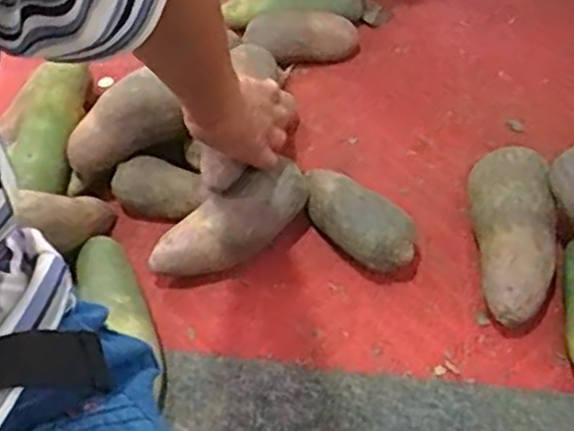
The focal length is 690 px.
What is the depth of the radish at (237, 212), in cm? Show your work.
Opposite edges: (155, 272), (297, 166)
Actual size ≈ 17.8 cm
Apparent size = √((297 − 155)² + (272 − 166)²) = 177 px
Distance from the camera = focal length × actual size ÷ apparent size = 690 × 17.8 ÷ 177 = 69.4 cm
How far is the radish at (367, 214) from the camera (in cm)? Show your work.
Opposite edges: (306, 176), (413, 257)
Actual size ≈ 13.9 cm
Apparent size = √((413 − 306)² + (257 − 176)²) = 134 px
Distance from the camera = focal length × actual size ÷ apparent size = 690 × 13.9 ÷ 134 = 71.6 cm
